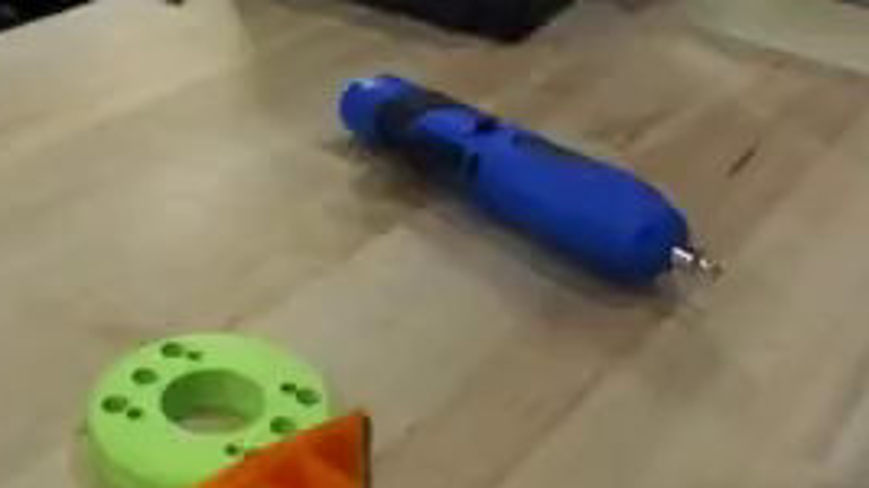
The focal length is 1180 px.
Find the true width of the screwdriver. 1.8 inches
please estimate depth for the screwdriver 22.2 inches
